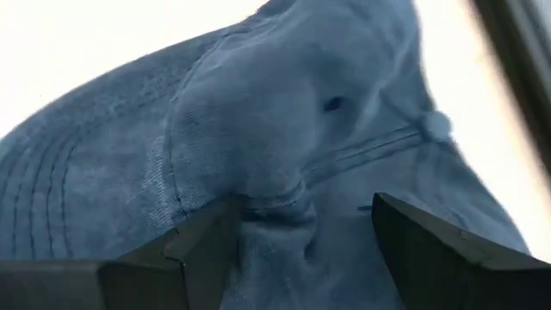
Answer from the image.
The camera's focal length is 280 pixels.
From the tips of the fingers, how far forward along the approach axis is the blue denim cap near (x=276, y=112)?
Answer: The blue denim cap near (x=276, y=112) lies ahead of the gripper tips, along the gripper axis, by 0.8cm.
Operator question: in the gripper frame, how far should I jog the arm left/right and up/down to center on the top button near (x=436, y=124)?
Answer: The in-plane displacement from the gripper axis to the top button near (x=436, y=124) amounts to 6.7cm right and 2.5cm up.
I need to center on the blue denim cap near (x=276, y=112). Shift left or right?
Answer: To grasp the blue denim cap near (x=276, y=112), the jaws have to slide left.
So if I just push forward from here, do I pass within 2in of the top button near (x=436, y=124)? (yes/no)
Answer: no
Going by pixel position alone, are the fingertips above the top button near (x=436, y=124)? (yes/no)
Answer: No.
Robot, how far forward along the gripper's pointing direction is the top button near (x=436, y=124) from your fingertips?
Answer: The approach depth from the fingertips to the top button near (x=436, y=124) is about 3.4cm.
